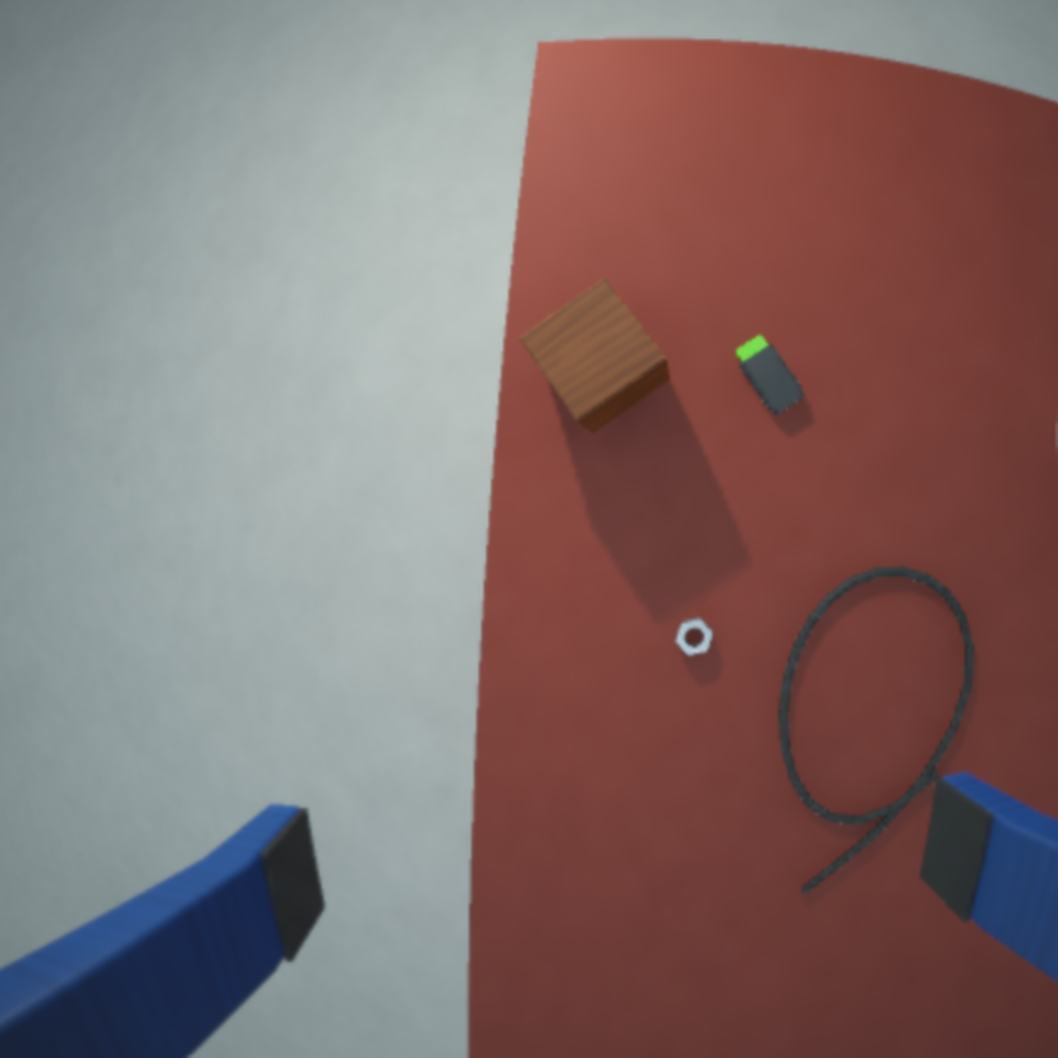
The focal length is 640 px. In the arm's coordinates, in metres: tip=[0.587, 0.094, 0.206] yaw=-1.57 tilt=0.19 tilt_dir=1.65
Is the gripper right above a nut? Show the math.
Nut: at (693, 646)
Spot straight below the gripper: (677, 600)
Gap right in the image ~ 0.010 m
Gap up in the image ~ -0.027 m
Image right, in the arm's axes = (cos(yaw), sin(yaw)) = (cos(-1.57), sin(-1.57)) = (0.001, -1.000)
Image up, in the arm's axes = (-sin(yaw), cos(yaw)) = (1.000, 0.001)
Move = gap right * image right + gap up * image up = 0.010 * (0.001, -1.000) + (-0.027) * (1.000, 0.001) = (-0.027, -0.010) m
Target = tip + move = (0.587, 0.094) + (-0.027, -0.010) = (0.560, 0.084) m
Length of the move = sqrt((-0.027)**2 + (-0.010)**2) = 0.029 m
Lined up (within 0.02 m)? 0.029 >= 0.02, so no
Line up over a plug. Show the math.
Plug: at (769, 374)
Spot straight below the gripper: (677, 600)
Gap right in the image ~ 0.058 m
Gap up in the image ~ 0.135 m
Image right, in the arm's axes = (cos(yaw), sin(yaw)) = (cos(-1.57), sin(-1.57)) = (0.001, -1.000)
Image up, in the arm's axes = (-sin(yaw), cos(yaw)) = (1.000, 0.001)
Move = gap right * image right + gap up * image up = 0.058 * (0.001, -1.000) + 0.135 * (1.000, 0.001) = (0.135, -0.058) m
Target = tip + move = (0.587, 0.094) + (0.135, -0.058) = (0.722, 0.036) m
Length of the move = sqrt(0.135**2 + (-0.058)**2) = 0.147 m
Lined up before moving (within 0.02 m)? 0.147 >= 0.02, so no
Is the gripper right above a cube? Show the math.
Cube: at (597, 357)
Spot straight below the gripper: (677, 600)
Gap right in the image ~ -0.038 m
Gap up in the image ~ 0.137 m
Image right, in the arm's axes = (cos(yaw), sin(yaw)) = (cos(-1.57), sin(-1.57)) = (0.001, -1.000)
Image up, in the arm's axes = (-sin(yaw), cos(yaw)) = (1.000, 0.001)
Move = gap right * image right + gap up * image up = -0.038 * (0.001, -1.000) + 0.137 * (1.000, 0.001) = (0.137, 0.038) m
Target = tip + move = (0.587, 0.094) + (0.137, 0.038) = (0.724, 0.132) m
Length of the move = sqrt(0.137**2 + 0.038**2) = 0.142 m
Lined up (within 0.02 m)? 0.142 >= 0.02, so no
